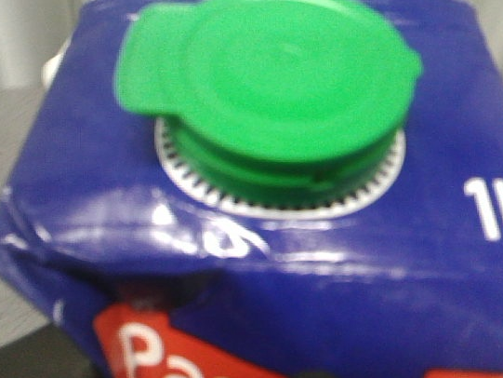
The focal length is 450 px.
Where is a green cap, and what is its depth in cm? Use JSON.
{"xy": [280, 85], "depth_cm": 5.8}
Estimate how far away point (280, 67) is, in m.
0.059
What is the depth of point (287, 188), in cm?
5.6
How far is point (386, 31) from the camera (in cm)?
6.4
